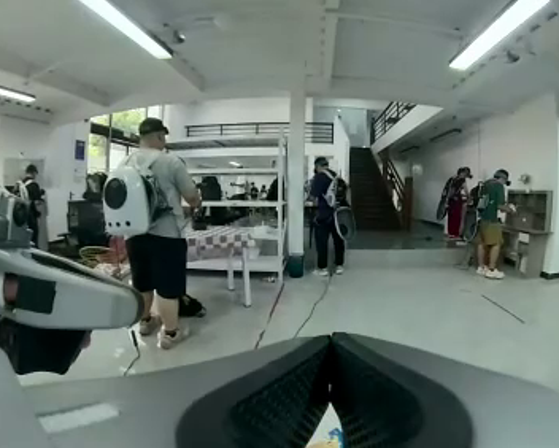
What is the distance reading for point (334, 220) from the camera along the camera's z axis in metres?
2.955

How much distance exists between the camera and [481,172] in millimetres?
3311

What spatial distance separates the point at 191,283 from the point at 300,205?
1.688 metres

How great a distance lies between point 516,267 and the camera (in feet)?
7.471

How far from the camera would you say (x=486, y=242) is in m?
2.463

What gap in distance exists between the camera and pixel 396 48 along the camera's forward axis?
207.2 cm

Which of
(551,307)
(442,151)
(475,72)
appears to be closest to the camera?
(551,307)

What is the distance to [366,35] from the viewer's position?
1964 millimetres

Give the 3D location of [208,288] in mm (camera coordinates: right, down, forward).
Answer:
(-831, 738, 2792)

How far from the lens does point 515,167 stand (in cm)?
252.3

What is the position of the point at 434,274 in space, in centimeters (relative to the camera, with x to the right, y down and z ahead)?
(205.5, 70.1, 276.3)

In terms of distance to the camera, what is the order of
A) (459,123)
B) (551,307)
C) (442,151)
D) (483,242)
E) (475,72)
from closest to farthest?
(551,307), (475,72), (483,242), (459,123), (442,151)

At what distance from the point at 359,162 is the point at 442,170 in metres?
2.034

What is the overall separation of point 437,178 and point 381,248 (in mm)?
3038

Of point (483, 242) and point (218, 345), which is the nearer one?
point (218, 345)

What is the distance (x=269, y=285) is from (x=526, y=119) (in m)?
4.394

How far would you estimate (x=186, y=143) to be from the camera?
3.110 m

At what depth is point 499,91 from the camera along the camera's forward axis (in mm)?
2158

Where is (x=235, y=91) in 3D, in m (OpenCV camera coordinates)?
(-0.679, -1.867, 3.230)

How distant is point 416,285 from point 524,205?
2159mm

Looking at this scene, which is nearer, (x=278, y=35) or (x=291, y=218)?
(x=278, y=35)

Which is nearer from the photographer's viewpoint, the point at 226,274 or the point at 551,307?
the point at 551,307

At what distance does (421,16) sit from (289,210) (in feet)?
8.710
